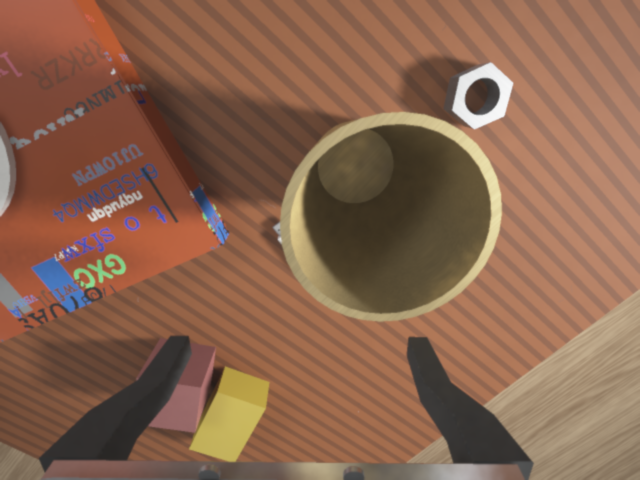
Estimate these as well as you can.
Input: What movement along the gripper's own three axes takes its tips to the nut seen at 492,102? (Unit: centimetres) Format: JSON Count left and down and forward as positive.
Output: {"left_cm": -9.2, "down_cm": -8.5, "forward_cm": 7.9}
Input: Would a 7.1 centimeters advance of the TCP along its approach vector fall short of the block seen at 186,390? Format: JSON
Output: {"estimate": false}
Input: Is the block seen at 230,415 inside 20 centimeters of the manipulator's finger tips? Format: JSON
Output: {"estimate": true}
Input: Determine which is closer to the fingertips between the cup seen at 390,216 and the spot at 287,82. Format: JSON
Output: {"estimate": "cup seen at 390,216"}
Input: Tell me whether the block seen at 186,390 is above or below the gripper axis in the wrist view, and how far. (Unit: centimetres) Format: JSON Count down as positive.
Output: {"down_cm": 6.8}
Input: Give the distance from the end effector fingertips to the spot at 102,200. (Unit: centimetres) Format: JSON
Output: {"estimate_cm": 12.4}
